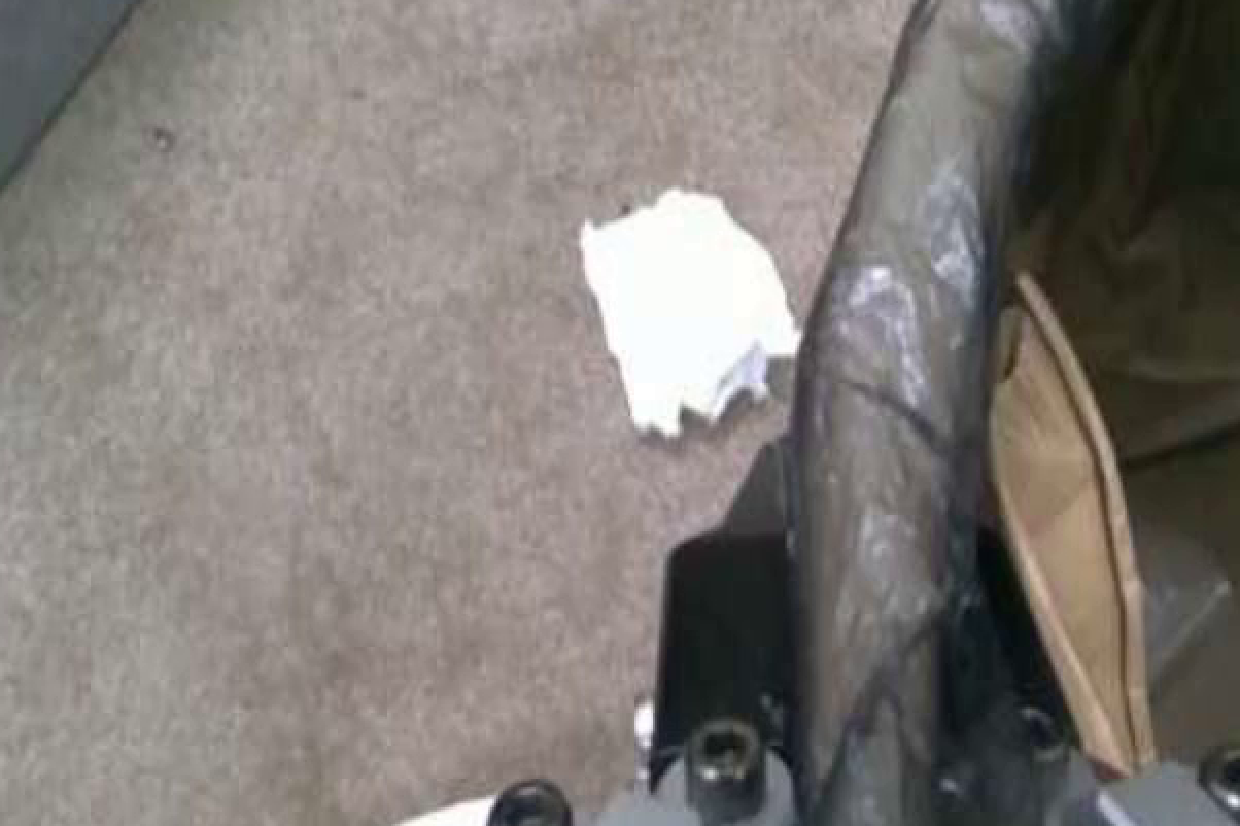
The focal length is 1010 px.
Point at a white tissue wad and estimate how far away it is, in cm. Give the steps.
Position in the image: (689, 287)
Opposite edges: (656, 201), (726, 406)
Apparent span = √((726 - 656)² + (406 - 201)²) = 217 px
Physical span ≈ 10.7 cm
Depth = focal length × physical span / apparent span = 1010 × 10.7 / 217 = 49.8 cm
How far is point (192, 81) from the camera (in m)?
0.543
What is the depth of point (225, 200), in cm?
52.0
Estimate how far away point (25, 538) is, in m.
0.443
